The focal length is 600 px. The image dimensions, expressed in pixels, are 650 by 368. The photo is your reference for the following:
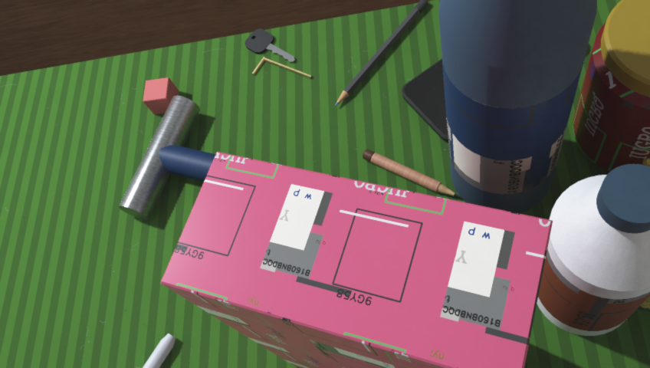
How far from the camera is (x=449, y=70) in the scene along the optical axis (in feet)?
1.071

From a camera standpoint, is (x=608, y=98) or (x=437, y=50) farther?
(x=437, y=50)

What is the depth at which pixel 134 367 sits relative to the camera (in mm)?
463

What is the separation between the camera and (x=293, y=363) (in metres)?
0.417

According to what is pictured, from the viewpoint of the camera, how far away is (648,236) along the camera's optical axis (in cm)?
28.8

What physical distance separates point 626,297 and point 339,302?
0.178 m

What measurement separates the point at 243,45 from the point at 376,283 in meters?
0.403

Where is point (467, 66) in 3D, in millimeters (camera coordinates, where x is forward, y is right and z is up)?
(303, 72, 59)

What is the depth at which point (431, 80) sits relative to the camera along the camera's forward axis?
0.506m

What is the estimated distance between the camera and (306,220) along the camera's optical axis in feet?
0.805

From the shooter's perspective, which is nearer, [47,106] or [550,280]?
[550,280]

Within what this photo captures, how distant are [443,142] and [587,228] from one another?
0.197 m

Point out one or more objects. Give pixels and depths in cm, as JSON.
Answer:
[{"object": "hex key", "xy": [280, 65], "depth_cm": 55.5}, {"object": "box", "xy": [359, 270], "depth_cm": 23.1}, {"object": "block", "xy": [159, 94], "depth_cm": 54.5}]

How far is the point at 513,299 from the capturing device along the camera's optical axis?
21.4 cm

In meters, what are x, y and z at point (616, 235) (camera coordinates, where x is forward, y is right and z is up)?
(0.291, 0.141, -0.025)

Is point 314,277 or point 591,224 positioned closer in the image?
point 314,277

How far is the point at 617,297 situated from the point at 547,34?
143mm

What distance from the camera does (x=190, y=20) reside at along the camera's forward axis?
105.5 centimetres
